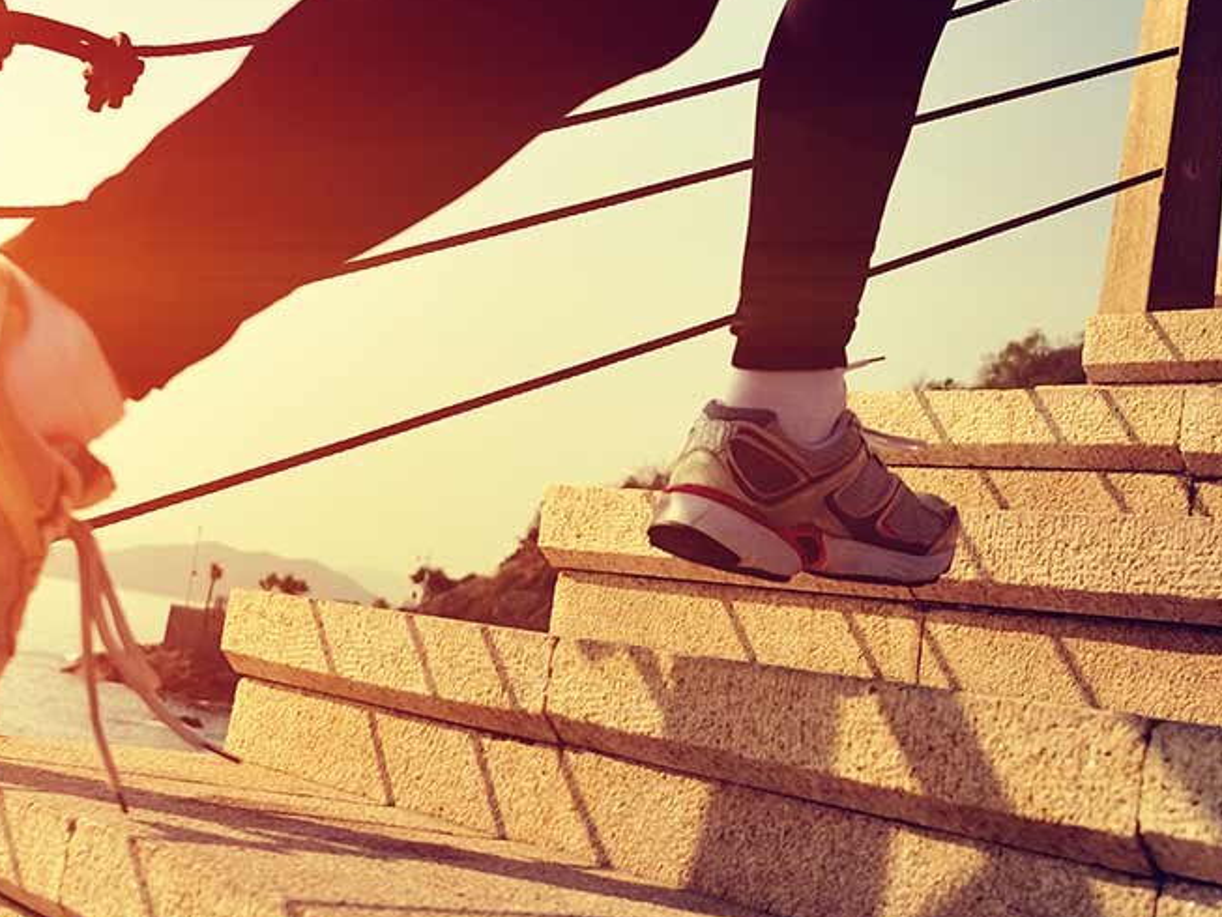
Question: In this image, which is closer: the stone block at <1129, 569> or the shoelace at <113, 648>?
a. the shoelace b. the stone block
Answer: a. the shoelace

